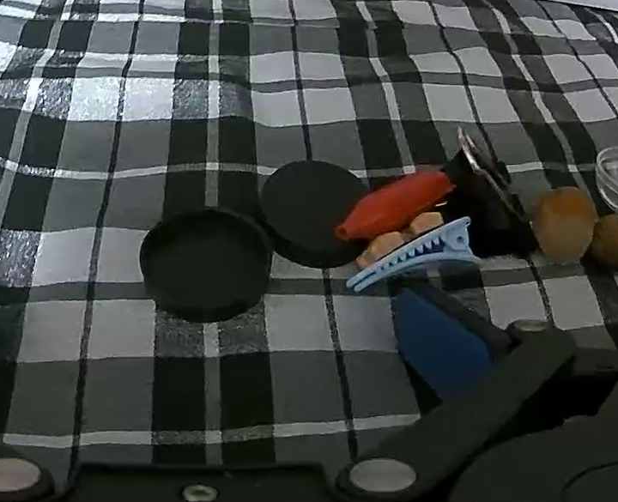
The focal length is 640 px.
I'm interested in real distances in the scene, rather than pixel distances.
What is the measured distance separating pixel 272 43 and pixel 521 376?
0.585 feet

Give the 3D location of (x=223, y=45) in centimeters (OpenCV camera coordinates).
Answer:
(-3.1, -7.6, 22.7)

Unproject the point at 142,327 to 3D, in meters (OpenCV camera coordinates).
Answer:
(-0.039, 0.019, 0.151)

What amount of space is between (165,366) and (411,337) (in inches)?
2.22

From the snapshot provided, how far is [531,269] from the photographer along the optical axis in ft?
0.58

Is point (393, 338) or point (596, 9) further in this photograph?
point (596, 9)

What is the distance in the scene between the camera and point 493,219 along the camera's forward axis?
17.4 centimetres

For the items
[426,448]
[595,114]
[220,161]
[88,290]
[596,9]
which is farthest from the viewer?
[596,9]

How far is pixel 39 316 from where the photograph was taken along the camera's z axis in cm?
14.9

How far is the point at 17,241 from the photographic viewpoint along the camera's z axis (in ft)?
0.53

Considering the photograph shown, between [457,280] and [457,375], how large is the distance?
6.0 cm

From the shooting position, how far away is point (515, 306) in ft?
0.56

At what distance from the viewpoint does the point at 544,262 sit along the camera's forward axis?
0.589ft

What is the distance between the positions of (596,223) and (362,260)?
7.5 cm

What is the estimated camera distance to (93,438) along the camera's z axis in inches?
5.20

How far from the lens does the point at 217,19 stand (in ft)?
0.78

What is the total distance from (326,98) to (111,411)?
0.13 meters

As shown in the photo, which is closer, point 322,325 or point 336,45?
point 322,325

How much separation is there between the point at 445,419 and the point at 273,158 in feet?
0.43

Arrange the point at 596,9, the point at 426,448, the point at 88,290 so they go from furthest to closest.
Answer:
the point at 596,9, the point at 88,290, the point at 426,448

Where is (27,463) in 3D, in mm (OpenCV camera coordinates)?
(-29, 24, 62)

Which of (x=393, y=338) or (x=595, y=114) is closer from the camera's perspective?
(x=393, y=338)

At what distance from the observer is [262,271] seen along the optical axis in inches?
6.42
